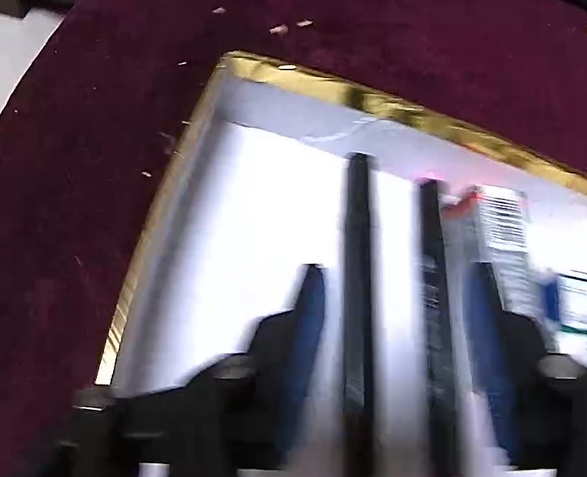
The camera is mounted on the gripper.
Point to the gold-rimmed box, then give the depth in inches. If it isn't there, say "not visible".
(406, 106), 7.6 in
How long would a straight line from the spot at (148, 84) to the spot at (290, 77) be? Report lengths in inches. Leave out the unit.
2.7
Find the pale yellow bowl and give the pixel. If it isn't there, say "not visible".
not visible
